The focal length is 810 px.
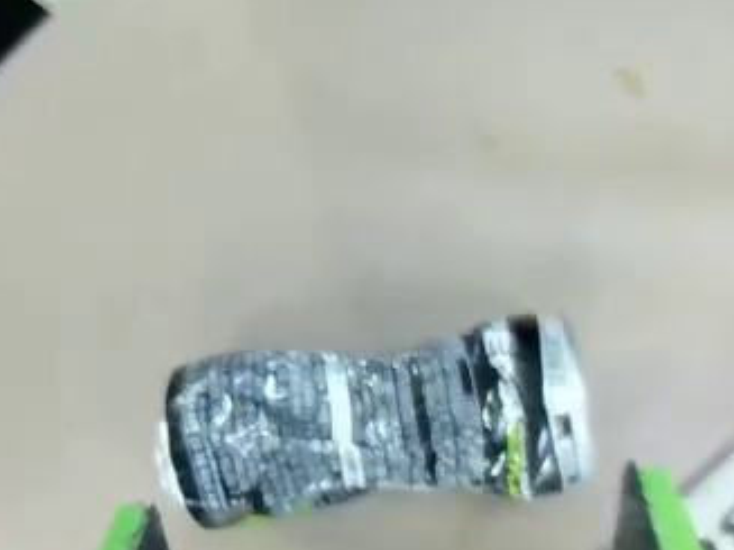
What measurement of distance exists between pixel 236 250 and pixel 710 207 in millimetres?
176

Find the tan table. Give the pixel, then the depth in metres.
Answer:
(533,34), 0.296 metres

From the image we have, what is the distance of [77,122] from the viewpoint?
1.041 ft

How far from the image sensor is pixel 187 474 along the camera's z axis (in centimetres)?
23.9

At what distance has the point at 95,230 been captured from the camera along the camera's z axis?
31.0 centimetres

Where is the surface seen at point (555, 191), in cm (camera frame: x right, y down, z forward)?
(6.8, -3.0, 28.8)

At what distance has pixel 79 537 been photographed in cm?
29.7

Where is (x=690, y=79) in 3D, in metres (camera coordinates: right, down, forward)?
(0.123, -0.073, 0.286)

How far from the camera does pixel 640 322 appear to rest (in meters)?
0.278

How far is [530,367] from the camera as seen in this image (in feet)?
0.758

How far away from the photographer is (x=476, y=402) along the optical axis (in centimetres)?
23.8

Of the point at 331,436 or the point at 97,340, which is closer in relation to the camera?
the point at 331,436

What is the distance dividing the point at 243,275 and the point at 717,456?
7.31 inches

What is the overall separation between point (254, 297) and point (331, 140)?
0.214 ft

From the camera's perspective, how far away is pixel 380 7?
306 mm

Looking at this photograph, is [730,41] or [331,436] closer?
[331,436]

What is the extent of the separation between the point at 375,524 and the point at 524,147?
14.5 cm
